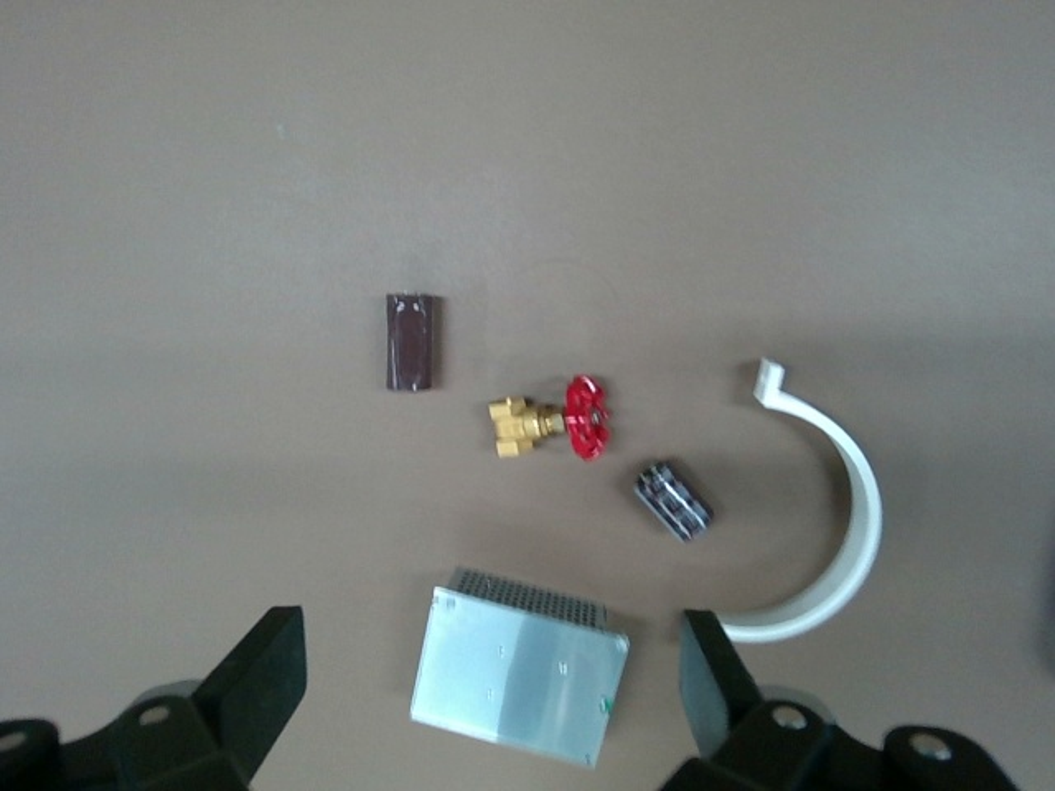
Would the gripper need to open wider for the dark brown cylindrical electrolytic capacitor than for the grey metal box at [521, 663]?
no

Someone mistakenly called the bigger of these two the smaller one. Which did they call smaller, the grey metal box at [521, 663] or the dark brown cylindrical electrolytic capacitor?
the grey metal box

